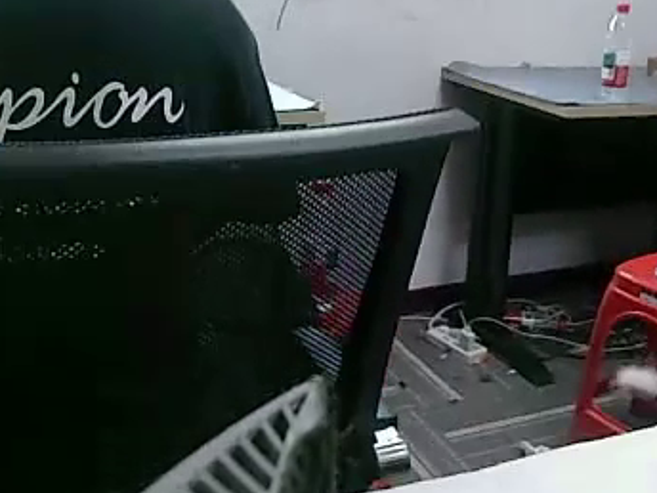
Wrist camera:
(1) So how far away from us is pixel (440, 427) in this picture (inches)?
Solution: 59.2 inches.
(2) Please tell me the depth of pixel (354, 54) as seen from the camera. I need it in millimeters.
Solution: 1817 millimeters.
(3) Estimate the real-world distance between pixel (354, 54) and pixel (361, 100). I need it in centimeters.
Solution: 10.2 centimeters.
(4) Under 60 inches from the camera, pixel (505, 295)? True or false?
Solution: False.
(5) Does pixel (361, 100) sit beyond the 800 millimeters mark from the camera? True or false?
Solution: True.
